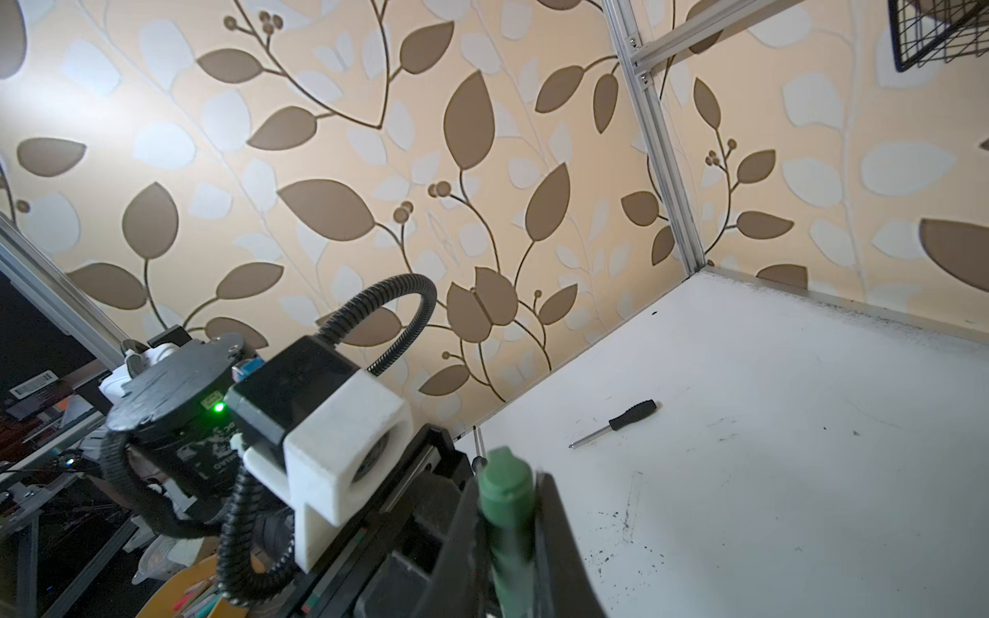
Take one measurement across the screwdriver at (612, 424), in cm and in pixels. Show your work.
True size ≈ 14.7 cm
Edges: (568, 447), (656, 403)
Apparent size = √((656 - 568)² + (447 - 403)²) = 98 px
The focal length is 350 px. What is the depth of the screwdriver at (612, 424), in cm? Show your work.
Depth = focal length × true size / apparent size = 350 × 14.7 / 98 = 52.5 cm
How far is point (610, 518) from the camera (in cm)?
43.1
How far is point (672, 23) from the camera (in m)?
0.570
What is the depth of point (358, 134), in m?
0.593
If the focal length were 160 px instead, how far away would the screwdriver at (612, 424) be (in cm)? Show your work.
Depth = focal length × true size / apparent size = 160 × 14.7 / 98 = 24.0 cm
